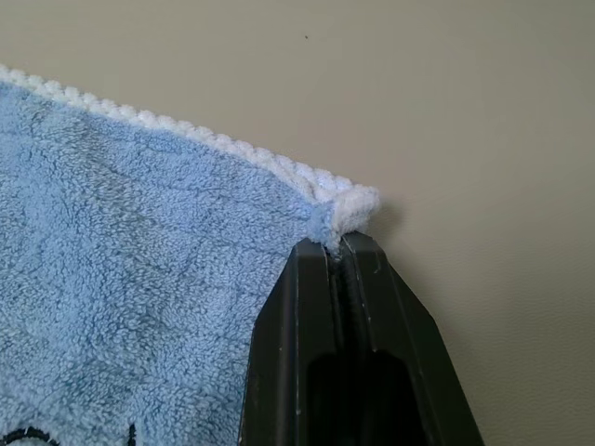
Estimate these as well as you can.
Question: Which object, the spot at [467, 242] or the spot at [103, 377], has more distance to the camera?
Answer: The spot at [467, 242] is more distant.

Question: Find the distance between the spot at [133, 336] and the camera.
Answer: It's roughly 3.3 inches from the lens.

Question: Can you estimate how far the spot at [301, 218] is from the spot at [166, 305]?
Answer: They're about 1.6 inches apart.

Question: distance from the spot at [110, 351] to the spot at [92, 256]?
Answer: Best guess: 1.0 inches.

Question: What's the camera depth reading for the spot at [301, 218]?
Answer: The spot at [301, 218] sits about 3.9 inches away.

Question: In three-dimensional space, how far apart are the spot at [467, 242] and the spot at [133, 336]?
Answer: Somewhere around 3.5 inches.

